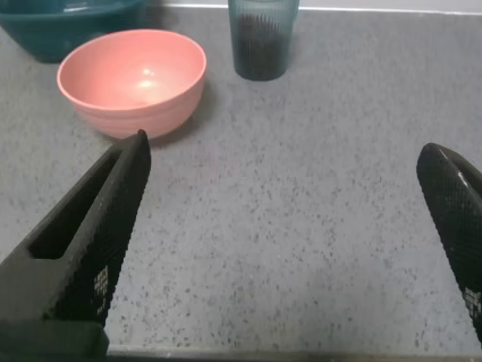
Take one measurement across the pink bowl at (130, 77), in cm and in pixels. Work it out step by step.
Physical span ~ 14.2 cm
Edges: (58, 83), (203, 83)
Span in the image = 203 - 58 = 145 px
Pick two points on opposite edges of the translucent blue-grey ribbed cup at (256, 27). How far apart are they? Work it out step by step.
Physical span ~ 7.3 cm
Edges: (230, 27), (292, 27)
Span in the image = 292 - 230 = 62 px
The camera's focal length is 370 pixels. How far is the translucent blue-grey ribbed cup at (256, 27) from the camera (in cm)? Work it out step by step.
Depth = focal length * physical span / span in the image = 370 * 7.3 / 62 = 43.6 cm
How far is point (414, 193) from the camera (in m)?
0.353
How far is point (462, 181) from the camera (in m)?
0.098
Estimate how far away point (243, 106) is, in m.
0.444
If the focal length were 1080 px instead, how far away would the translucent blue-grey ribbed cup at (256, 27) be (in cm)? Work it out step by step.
Depth = focal length * physical span / span in the image = 1080 * 7.3 / 62 = 127.2 cm
